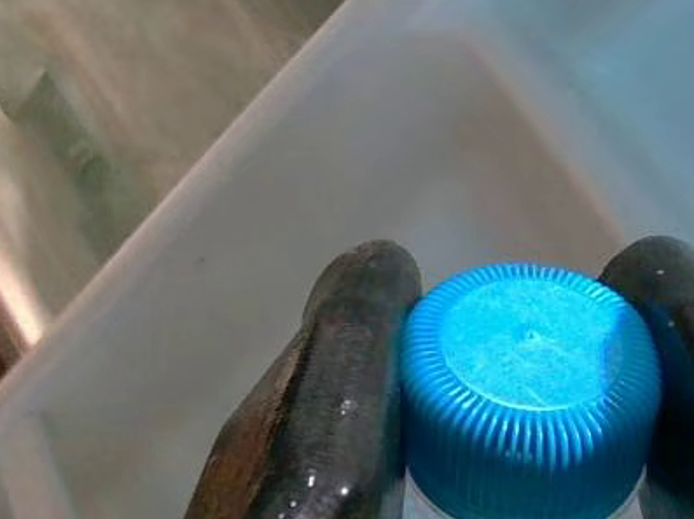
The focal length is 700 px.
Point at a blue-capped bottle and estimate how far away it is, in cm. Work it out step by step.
Position in the image: (532, 387)
Edge pixels: (408, 461), (644, 461)
Size in the image = 644 − 408 = 236 px
True size ≈ 2.5 cm
Depth = focal length × true size / size in the image = 700 × 2.5 / 236 = 7.4 cm
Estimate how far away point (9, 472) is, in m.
0.253
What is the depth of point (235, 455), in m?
0.062
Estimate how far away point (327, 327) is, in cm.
7.5
